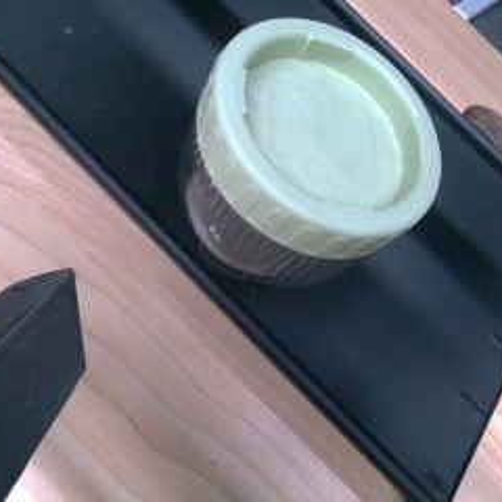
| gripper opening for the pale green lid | 7.4 cm |
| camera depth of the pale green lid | 14.6 cm |
